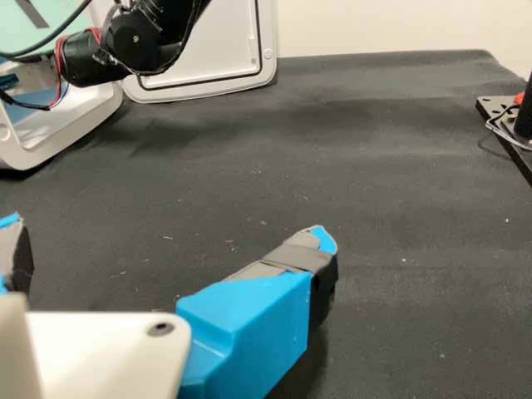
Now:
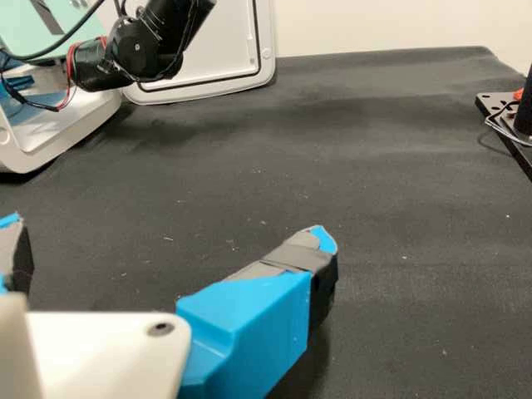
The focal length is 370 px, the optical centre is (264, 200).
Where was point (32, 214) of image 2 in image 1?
[30, 213]
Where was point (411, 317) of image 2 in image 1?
[410, 320]
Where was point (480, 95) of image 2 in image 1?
[481, 98]
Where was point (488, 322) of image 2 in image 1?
[486, 326]
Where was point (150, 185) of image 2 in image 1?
[150, 184]
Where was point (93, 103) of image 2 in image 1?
[92, 100]
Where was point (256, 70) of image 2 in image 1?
[257, 70]
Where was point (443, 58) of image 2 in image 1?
[444, 61]
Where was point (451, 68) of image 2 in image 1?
[452, 71]
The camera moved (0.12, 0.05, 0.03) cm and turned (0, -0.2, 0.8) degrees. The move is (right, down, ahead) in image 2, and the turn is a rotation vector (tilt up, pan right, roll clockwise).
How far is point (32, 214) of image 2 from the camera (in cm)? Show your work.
Same point in image 1: (30, 213)
Lens distortion: small
Without the rotation = (30, 213) rotated by (0, 0.2, -0.8) degrees = (32, 216)
Disparity in y = 216 - 214 = 2 px, too small to triangulate
Estimated depth ≈ 37.8 cm
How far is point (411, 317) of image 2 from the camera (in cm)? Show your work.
Same point in image 1: (410, 320)
Lens distortion: small
Without the rotation = (410, 320) rotated by (0, 0.2, -0.8) degrees = (413, 318)
Disparity in x = 413 - 411 = 2 px, too small to triangulate
Estimated depth ≈ 23.2 cm
